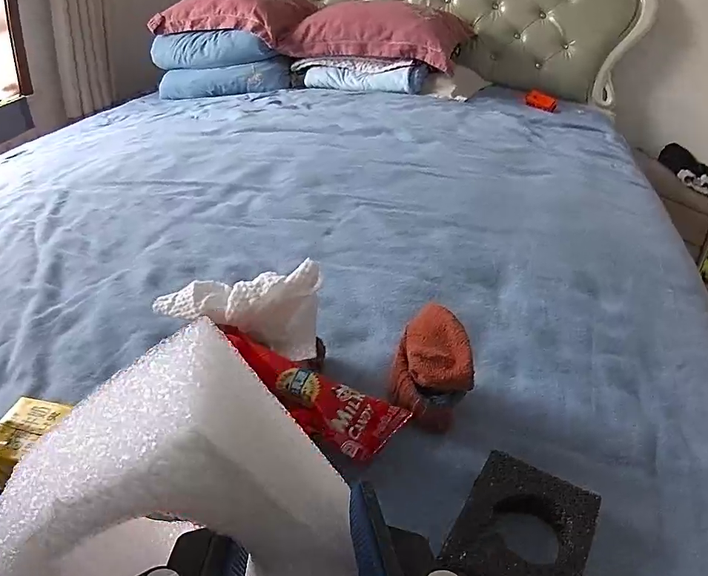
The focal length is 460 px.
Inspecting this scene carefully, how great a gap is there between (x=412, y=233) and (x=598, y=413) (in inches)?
10.47

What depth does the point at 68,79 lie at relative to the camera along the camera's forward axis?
1763mm

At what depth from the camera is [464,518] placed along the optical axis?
0.179 meters

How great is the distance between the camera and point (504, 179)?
0.653m

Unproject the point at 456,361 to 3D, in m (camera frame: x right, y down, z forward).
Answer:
(0.049, 0.033, 0.210)

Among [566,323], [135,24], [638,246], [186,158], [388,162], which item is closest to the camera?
[566,323]

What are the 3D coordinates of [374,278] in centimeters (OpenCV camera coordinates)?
(1.7, -0.8, 39.2)

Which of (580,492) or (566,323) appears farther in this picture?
(566,323)

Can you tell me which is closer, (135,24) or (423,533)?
(423,533)

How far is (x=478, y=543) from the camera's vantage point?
169 millimetres

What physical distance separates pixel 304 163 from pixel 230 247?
286mm

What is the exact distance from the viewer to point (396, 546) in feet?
0.263

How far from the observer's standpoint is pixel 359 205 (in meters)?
0.538

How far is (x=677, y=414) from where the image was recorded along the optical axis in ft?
0.886

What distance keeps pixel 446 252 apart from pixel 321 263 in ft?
0.404

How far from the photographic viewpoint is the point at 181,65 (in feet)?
5.315

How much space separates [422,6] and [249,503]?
1.772m

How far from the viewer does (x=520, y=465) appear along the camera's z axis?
0.674 feet

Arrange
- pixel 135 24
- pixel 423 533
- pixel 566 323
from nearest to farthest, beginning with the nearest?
1. pixel 423 533
2. pixel 566 323
3. pixel 135 24

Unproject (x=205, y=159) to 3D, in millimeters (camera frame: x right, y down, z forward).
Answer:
(-246, -230, 740)

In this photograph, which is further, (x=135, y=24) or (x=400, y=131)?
(x=135, y=24)

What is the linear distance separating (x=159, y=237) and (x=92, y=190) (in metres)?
0.301

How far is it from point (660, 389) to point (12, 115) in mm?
2474
